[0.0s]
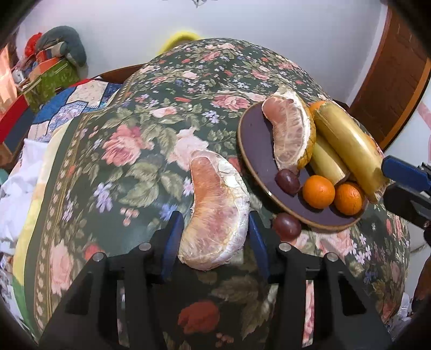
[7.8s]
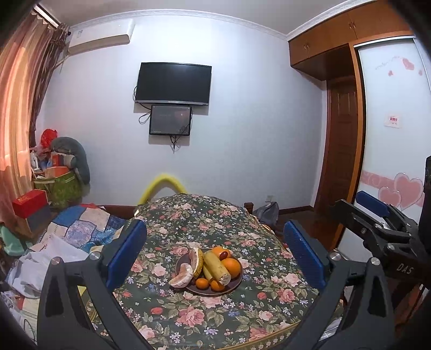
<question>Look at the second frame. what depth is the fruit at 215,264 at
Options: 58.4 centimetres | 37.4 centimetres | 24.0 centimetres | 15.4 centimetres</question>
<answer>37.4 centimetres</answer>
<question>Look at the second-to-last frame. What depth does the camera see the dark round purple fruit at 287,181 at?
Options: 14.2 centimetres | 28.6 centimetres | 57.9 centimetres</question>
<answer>14.2 centimetres</answer>
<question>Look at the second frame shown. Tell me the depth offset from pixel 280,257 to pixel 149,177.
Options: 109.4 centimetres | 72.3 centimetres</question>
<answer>109.4 centimetres</answer>
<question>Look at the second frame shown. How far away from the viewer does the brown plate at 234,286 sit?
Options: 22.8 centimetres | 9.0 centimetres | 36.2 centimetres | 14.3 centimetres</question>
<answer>36.2 centimetres</answer>
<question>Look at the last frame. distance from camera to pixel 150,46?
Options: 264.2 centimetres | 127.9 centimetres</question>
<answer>127.9 centimetres</answer>
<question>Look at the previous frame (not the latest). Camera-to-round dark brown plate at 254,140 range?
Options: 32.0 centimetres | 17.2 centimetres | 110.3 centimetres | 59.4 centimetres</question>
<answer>17.2 centimetres</answer>
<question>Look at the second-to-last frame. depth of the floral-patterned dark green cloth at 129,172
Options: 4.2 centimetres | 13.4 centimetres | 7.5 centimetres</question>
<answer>13.4 centimetres</answer>
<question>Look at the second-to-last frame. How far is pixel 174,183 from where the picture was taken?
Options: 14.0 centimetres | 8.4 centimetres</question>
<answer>14.0 centimetres</answer>
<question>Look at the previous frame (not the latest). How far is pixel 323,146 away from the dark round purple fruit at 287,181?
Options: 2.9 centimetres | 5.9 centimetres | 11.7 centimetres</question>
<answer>5.9 centimetres</answer>
